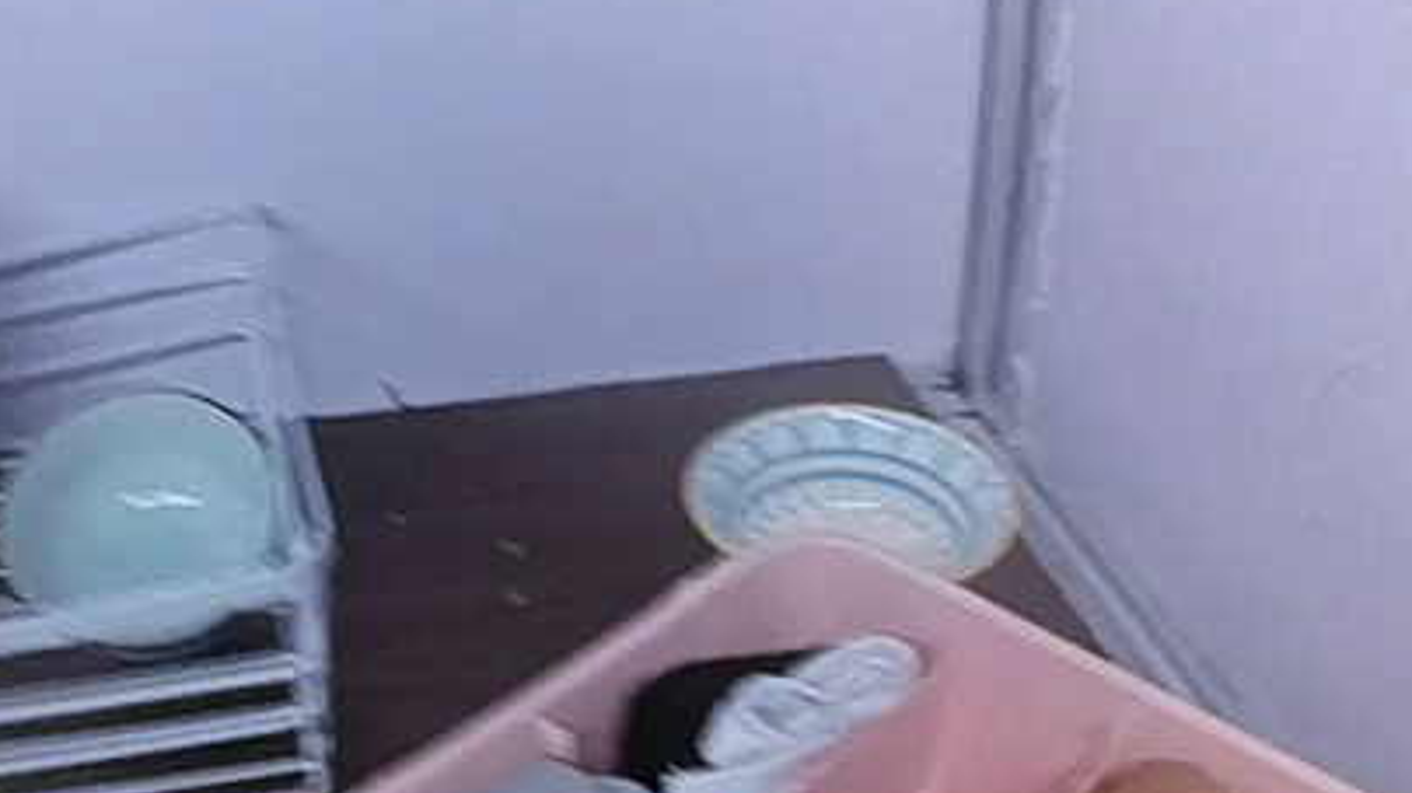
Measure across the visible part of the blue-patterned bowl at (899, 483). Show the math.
Actual size: about 12.6 cm
Edge pixels: (689, 465), (1015, 505)
Apparent size = sqrt((1015 - 689)^2 + (505 - 465)^2) = 328 px
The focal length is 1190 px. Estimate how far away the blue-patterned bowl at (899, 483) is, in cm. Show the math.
Depth = focal length * actual size / apparent size = 1190 * 12.6 / 328 = 45.7 cm
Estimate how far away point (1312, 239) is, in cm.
39.3
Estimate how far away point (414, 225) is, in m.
0.571
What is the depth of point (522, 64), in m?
0.545
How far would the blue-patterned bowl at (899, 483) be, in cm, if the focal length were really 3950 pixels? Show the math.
Depth = focal length * actual size / apparent size = 3950 * 12.6 / 328 = 151.7 cm
